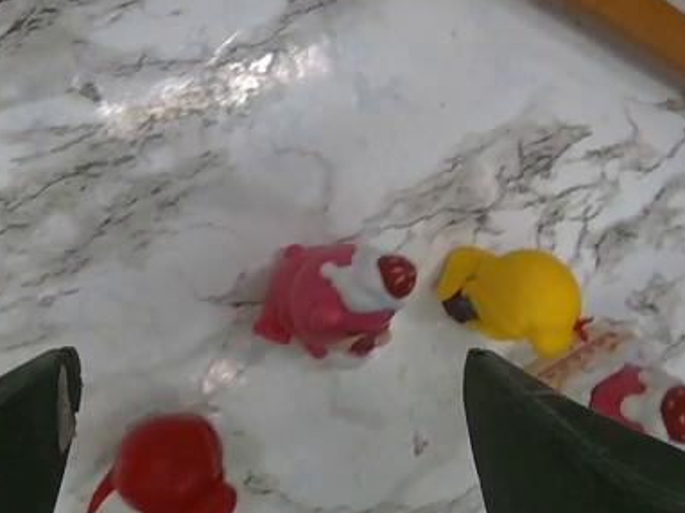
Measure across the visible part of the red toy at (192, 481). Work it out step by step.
Real size ≈ 3.7 cm
Endpoints: (116, 456), (235, 496)
Size in pixels = √((235 - 116)² + (496 - 456)²) = 126 px
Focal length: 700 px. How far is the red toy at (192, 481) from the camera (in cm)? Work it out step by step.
Depth = focal length · real size / size in pixels = 700 · 3.7 / 126 = 20.6 cm
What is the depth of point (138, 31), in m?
0.234
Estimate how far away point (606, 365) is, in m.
0.281
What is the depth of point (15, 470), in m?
0.118
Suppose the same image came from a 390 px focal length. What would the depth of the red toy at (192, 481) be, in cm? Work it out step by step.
Depth = focal length · real size / size in pixels = 390 · 3.7 / 126 = 11.5 cm
